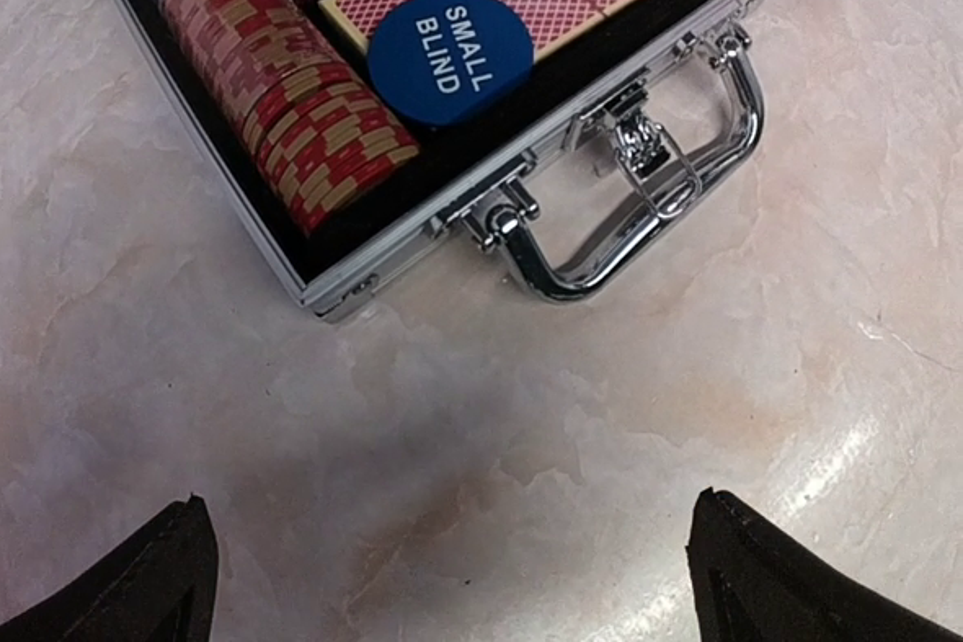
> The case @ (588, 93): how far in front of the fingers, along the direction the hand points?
roughly 92mm
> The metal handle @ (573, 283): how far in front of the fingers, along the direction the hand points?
roughly 75mm
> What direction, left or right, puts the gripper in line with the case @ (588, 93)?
right
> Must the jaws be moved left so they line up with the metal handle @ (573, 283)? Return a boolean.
false
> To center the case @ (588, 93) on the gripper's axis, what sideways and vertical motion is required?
39mm to the right, 59mm up
